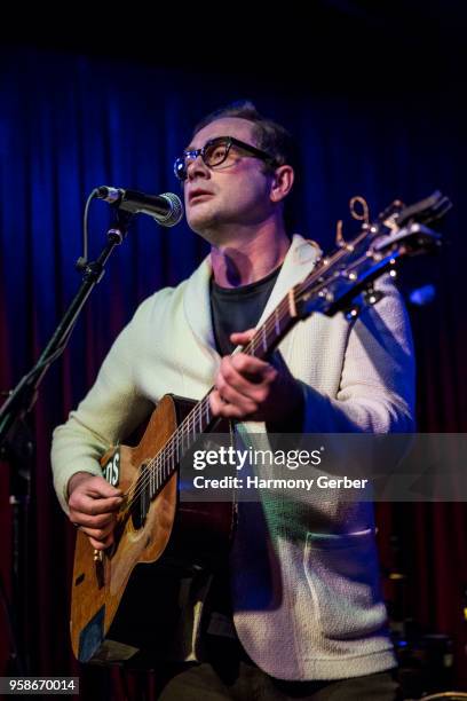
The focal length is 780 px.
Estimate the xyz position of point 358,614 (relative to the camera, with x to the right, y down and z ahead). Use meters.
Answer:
(0.30, 0.64, 1.89)

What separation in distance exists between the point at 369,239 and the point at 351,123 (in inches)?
143

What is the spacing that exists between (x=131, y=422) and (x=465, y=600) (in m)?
2.19

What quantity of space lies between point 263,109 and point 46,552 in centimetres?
281

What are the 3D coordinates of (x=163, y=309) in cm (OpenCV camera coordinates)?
(-24, -14, 261)

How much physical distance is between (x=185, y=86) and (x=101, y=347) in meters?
1.62

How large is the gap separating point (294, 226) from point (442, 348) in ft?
8.22

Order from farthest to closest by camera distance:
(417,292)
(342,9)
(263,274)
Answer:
1. (342,9)
2. (263,274)
3. (417,292)

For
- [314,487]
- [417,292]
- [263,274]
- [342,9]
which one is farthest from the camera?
[342,9]

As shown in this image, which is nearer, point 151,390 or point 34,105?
point 151,390

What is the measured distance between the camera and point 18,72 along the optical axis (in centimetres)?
434

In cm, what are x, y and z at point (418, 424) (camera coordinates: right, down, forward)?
(116, 46, 488)

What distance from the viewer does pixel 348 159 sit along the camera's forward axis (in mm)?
4863

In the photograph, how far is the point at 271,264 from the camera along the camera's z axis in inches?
96.3

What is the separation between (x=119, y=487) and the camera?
2.39m

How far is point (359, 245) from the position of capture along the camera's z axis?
1.49 m

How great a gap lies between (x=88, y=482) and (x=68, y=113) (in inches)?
107

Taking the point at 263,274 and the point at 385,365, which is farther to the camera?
the point at 263,274

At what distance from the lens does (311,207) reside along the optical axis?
4.79 m

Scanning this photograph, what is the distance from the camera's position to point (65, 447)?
2.65m

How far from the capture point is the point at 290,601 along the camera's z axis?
6.21 feet

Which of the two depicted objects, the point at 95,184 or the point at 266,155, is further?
the point at 95,184

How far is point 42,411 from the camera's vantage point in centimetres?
409
